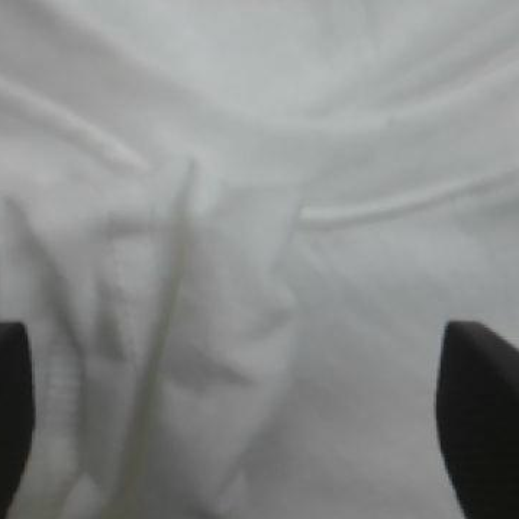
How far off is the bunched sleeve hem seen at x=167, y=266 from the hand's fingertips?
The bunched sleeve hem seen at x=167, y=266 is located 22 mm from the end effector's fingertips.
